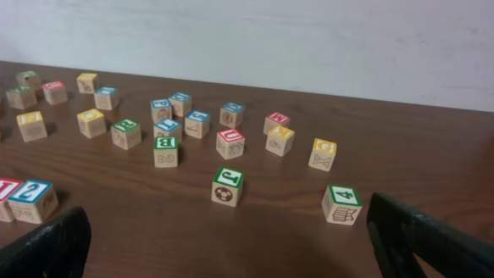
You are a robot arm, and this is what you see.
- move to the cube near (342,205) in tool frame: 13cm to the right, 13cm down and 16cm forward
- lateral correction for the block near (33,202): left
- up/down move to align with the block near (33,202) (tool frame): 11cm down
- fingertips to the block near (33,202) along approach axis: 14cm
